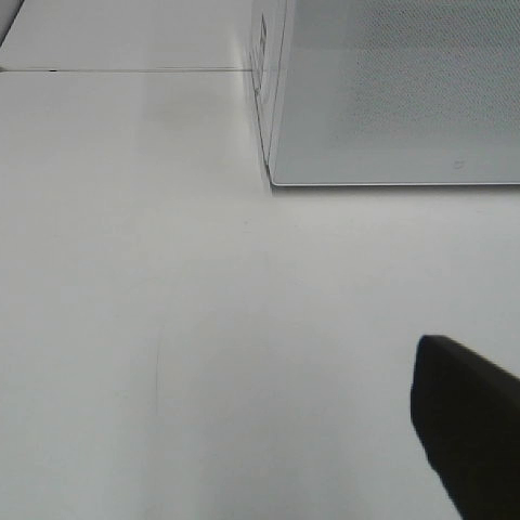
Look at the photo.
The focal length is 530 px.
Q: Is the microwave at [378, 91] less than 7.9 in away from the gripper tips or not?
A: no
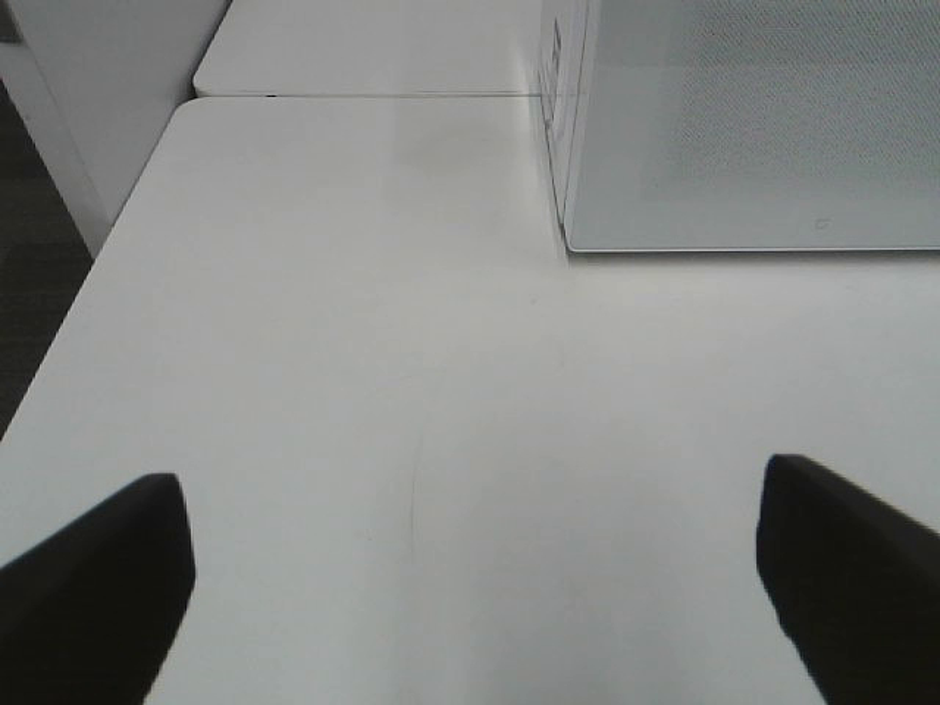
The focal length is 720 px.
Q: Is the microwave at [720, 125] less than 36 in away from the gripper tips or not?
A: yes
